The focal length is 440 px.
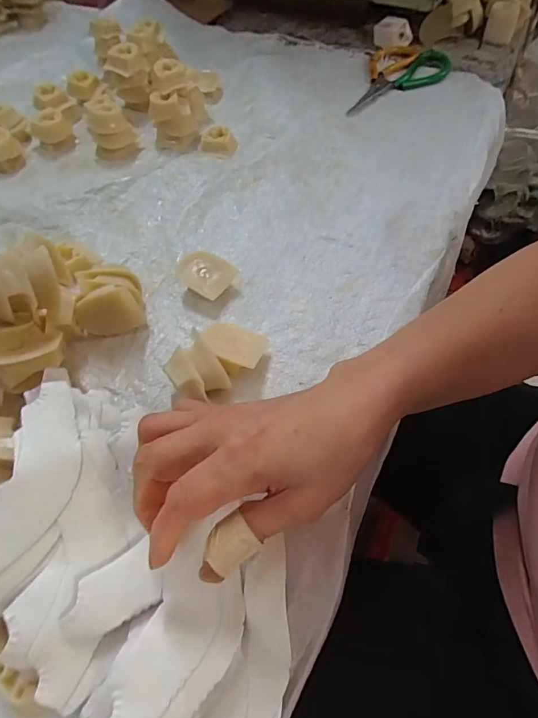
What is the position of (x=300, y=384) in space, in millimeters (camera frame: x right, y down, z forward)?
(23, 18, 322)

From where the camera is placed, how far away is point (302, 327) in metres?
0.351

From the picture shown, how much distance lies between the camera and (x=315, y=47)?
2.029ft

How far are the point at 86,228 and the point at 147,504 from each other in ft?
1.005

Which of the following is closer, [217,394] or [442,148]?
[217,394]

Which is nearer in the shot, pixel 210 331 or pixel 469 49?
pixel 210 331

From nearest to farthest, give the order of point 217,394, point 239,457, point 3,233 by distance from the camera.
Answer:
point 239,457, point 217,394, point 3,233

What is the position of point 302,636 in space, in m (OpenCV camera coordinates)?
(0.019, 0.157, 0.249)

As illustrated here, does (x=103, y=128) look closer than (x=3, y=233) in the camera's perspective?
No

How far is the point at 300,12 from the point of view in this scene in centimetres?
70.0

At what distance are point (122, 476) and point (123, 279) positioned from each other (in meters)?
0.157

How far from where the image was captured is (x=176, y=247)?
1.311 feet

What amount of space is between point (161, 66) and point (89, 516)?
1.515ft

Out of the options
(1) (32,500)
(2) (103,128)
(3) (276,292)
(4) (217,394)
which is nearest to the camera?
(1) (32,500)

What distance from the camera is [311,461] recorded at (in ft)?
0.642

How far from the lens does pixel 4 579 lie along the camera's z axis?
21.8cm

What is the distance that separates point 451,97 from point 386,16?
0.192m

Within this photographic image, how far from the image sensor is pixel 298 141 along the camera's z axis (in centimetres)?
48.9

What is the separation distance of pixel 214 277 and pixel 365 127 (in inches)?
11.59

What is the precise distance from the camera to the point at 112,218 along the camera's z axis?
0.425m

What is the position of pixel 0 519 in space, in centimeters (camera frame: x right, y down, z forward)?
(-13.6, 8.2, 22.2)

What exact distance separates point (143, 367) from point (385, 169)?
327mm

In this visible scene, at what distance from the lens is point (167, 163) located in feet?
1.522
